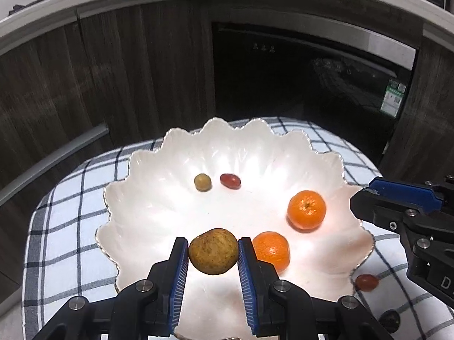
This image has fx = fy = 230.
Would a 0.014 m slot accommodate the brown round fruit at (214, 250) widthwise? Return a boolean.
False
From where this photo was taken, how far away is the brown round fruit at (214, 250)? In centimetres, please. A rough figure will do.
11 cm.
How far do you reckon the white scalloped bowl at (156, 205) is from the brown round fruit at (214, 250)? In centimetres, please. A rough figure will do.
18 cm.
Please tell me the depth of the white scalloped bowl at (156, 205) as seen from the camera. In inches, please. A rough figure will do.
11 in.
